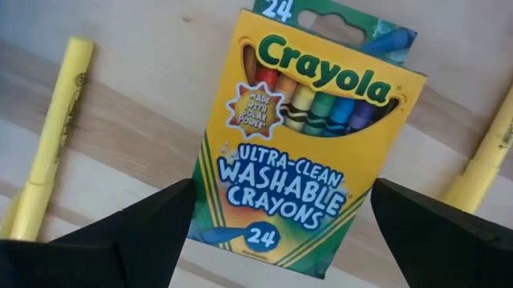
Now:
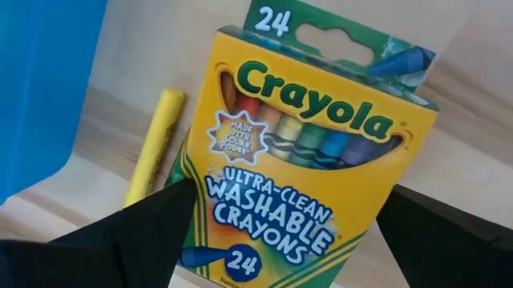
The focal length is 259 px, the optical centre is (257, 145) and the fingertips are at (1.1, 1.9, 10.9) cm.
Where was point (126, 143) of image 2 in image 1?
[36, 96]
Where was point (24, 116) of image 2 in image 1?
out of view
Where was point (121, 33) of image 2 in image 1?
out of view
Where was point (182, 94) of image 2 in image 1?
[91, 43]
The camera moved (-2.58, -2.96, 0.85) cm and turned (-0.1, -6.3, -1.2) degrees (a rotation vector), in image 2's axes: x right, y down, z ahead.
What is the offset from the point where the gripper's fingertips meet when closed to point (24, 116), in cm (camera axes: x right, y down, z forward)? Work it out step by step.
Same point in image 1: out of view, so can't triangulate
Estimated depth ≈ 9.1 cm
Right of the camera = (x - centre x) * depth / focal length = (24 - 257) * 9.1 / 259 = -8.2 cm
Down from the camera = (y - centre y) * depth / focal length = (116 - 145) * 9.1 / 259 = -1.0 cm
Offset = (right, down, depth) - fingertips = (-8.2, -1.0, 9.1) - (1.1, 1.9, 10.9) = (-9.3, -2.9, -1.8) cm
Between the fingers? no
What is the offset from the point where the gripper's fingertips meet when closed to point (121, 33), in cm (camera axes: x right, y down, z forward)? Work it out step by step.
Same point in image 1: out of view, so can't triangulate
Estimated depth ≈ 10.7 cm
Right of the camera = (x - centre x) * depth / focal length = (121 - 257) * 10.7 / 259 = -5.6 cm
Down from the camera = (y - centre y) * depth / focal length = (33 - 145) * 10.7 / 259 = -4.6 cm
Offset = (right, down, depth) - fingertips = (-5.6, -4.6, 10.7) - (1.1, 1.9, 10.9) = (-6.7, -6.5, -0.2) cm
Between the fingers? no
